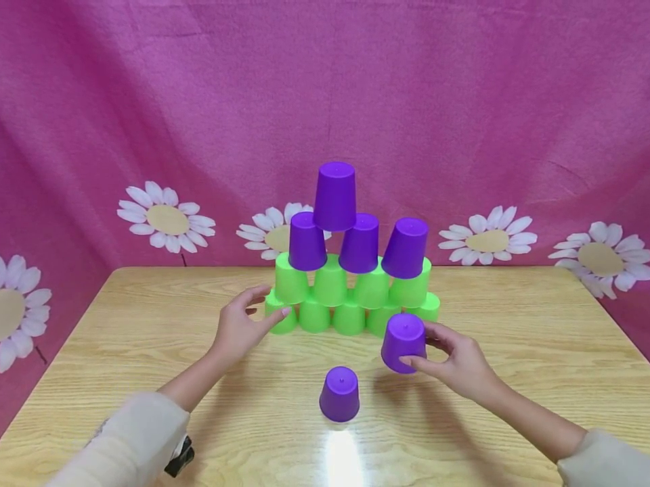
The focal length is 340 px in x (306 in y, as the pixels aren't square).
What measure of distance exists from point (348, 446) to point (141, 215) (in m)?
0.553

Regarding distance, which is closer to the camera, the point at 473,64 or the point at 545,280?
the point at 473,64

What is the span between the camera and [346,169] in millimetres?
416

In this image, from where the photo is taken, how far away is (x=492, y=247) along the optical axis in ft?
2.270

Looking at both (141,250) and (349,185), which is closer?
(349,185)

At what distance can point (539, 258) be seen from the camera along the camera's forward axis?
2.384ft

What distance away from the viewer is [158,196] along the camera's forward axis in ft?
1.960

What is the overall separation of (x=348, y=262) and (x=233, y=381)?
0.916 ft

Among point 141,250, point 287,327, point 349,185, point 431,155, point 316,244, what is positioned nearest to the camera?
point 349,185

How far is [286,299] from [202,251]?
0.838 ft

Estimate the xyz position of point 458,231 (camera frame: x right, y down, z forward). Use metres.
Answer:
(0.255, -0.026, 0.663)

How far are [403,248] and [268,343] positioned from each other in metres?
0.307

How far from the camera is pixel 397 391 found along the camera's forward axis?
52.8cm

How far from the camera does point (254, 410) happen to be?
50.0 cm

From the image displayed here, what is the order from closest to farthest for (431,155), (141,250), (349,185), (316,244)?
(349,185) < (316,244) < (431,155) < (141,250)

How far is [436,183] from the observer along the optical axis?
581 millimetres

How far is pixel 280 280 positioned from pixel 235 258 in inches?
8.57

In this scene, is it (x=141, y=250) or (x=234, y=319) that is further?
(x=141, y=250)

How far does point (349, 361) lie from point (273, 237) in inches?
11.12

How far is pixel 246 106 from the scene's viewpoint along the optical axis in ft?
1.570

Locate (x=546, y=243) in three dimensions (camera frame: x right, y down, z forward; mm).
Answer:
(435, -1, 689)

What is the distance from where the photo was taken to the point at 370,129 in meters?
0.526

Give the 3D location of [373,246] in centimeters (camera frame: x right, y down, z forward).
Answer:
(6.8, 0.5, 48.8)
